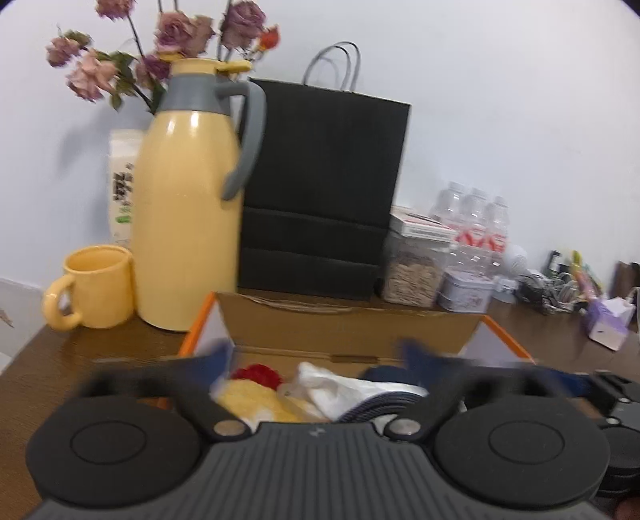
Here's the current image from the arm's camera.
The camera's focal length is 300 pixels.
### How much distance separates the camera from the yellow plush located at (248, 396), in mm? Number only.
169

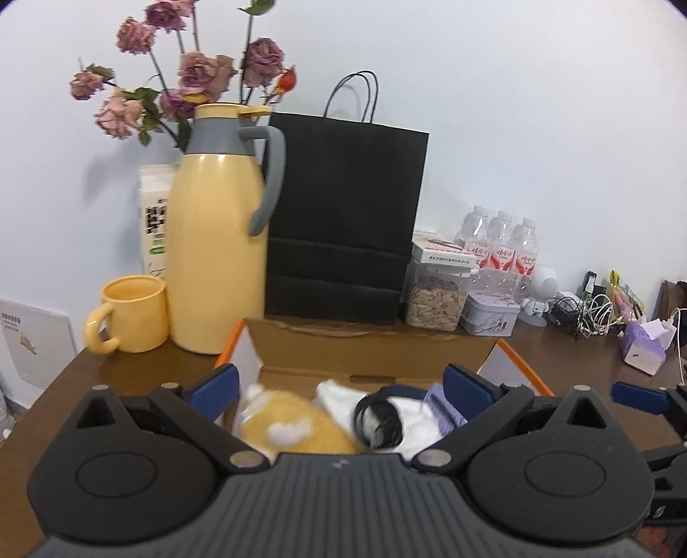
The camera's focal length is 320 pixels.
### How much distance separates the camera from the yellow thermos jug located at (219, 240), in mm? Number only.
346

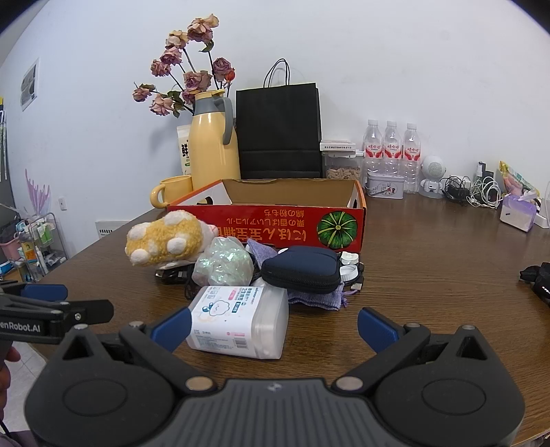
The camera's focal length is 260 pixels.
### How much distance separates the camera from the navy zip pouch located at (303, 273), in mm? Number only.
218

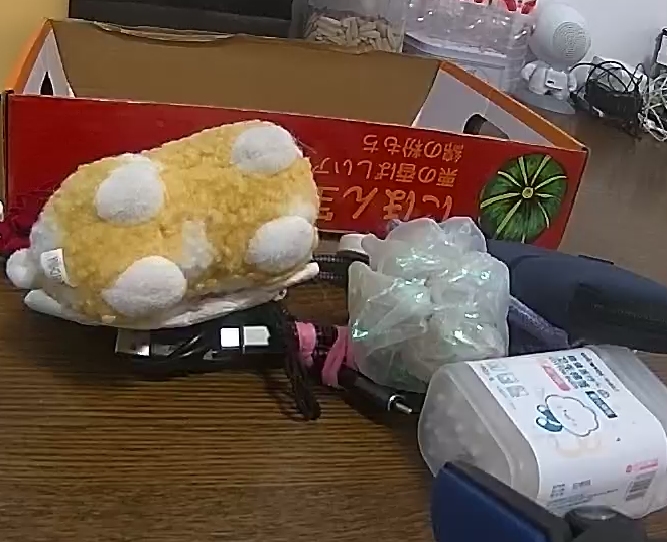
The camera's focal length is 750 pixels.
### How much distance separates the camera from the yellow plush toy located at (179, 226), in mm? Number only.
235

